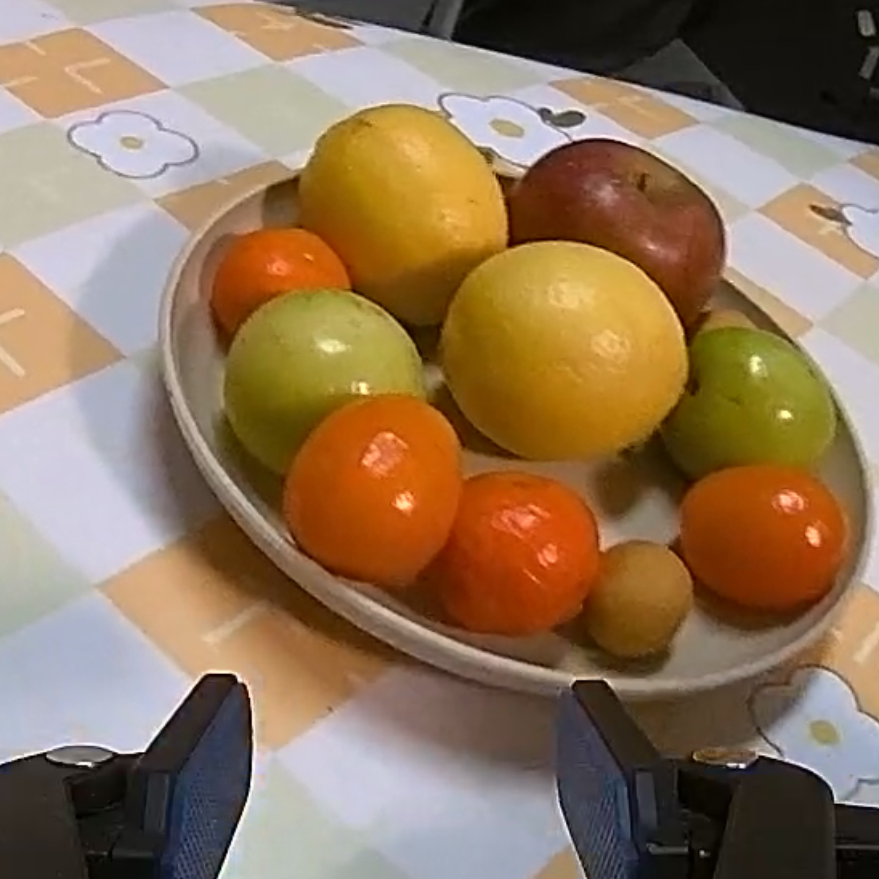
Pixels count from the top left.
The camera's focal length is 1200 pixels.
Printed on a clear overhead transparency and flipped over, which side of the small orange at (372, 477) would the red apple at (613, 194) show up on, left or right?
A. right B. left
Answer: B
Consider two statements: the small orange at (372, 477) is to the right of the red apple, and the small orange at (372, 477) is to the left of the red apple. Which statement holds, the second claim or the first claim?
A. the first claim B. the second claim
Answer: B
